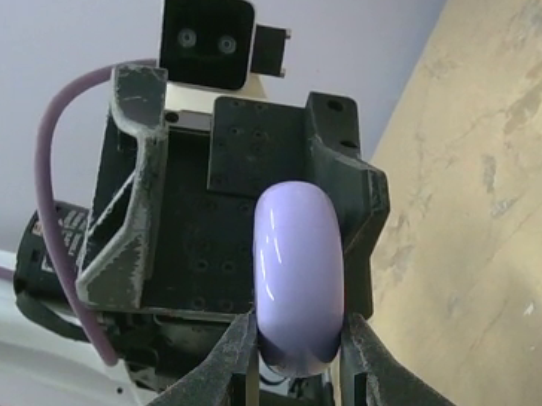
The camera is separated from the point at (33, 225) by 29.3 centimeters.
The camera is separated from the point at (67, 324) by 34.4 centimeters.
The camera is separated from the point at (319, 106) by 24.7 centimeters.
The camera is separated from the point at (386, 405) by 8.3 centimeters.
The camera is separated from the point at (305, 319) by 12.5 centimeters.
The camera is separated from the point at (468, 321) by 35.3 centimeters.
